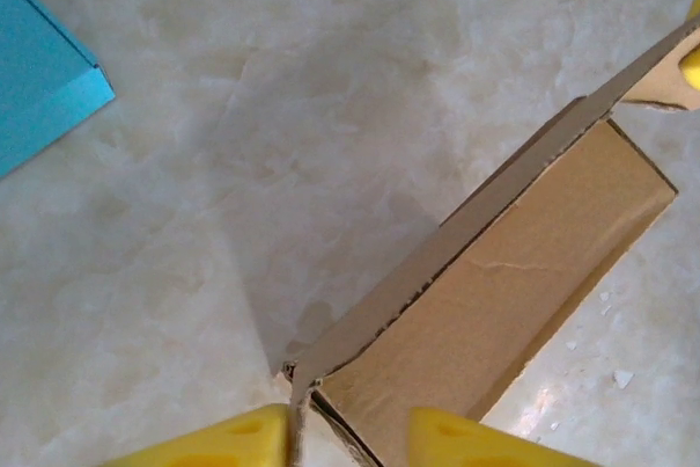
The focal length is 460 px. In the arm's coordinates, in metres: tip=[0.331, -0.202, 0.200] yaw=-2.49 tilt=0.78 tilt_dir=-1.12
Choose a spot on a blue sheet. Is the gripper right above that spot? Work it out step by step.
Blue sheet: pixel (31, 85)
Going straight down, the gripper lands at: (327, 423)
Gap right in the image: about -0.158 m
Gap up in the image: about 0.180 m
Image right, in the arm's axes = (cos(yaw), sin(yaw)) = (cos(-2.49), sin(-2.49)) = (-0.795, -0.606)
Image up, in the arm's axes = (-sin(yaw), cos(yaw)) = (0.606, -0.795)
Move = gap right * image right + gap up * image up = -0.158 * (-0.795, -0.606) + 0.180 * (0.606, -0.795) = (0.235, -0.047) m
New position = tip + move = (0.331, -0.202) + (0.235, -0.047) = (0.566, -0.249) m
Length of the move = sqrt(0.235^2 + (-0.047)^2) = 0.240 m
Lined up (within 0.02 m)? 0.240 >= 0.02, so no
